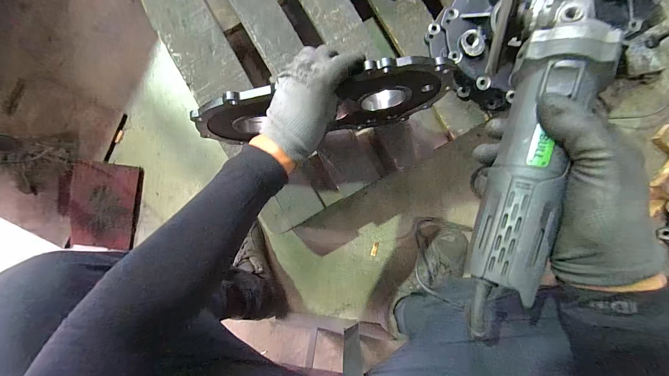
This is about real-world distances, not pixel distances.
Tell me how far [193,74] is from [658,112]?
1.05 meters

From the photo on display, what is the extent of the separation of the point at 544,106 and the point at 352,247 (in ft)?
1.85

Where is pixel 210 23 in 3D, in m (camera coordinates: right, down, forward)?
(-0.261, -0.347, 0.605)

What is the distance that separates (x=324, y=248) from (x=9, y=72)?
38.35 inches

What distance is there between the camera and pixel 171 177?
0.76m

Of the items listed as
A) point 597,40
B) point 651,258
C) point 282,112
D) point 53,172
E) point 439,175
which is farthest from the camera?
point 53,172

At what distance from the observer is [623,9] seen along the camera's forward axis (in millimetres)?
518

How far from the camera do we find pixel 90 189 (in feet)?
2.40

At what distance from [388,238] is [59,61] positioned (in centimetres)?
100.0

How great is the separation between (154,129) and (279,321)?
1.958 ft

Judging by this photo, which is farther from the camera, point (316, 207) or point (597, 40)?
point (316, 207)

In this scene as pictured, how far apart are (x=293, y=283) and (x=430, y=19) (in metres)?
0.67

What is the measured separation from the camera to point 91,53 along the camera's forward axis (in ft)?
2.49

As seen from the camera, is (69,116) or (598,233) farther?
(69,116)

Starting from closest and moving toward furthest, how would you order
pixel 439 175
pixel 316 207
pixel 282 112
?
pixel 282 112, pixel 316 207, pixel 439 175

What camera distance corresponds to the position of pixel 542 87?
0.760 feet

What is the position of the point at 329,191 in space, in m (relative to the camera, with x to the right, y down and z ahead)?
(-0.012, 0.008, 0.611)

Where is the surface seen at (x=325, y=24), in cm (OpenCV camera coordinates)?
(-2.0, -33.9, 59.6)

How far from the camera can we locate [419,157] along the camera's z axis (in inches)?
23.71

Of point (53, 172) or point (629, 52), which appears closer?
point (629, 52)

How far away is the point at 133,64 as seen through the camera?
78.7 cm

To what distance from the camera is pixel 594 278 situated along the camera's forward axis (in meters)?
0.22

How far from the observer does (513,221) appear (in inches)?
9.15
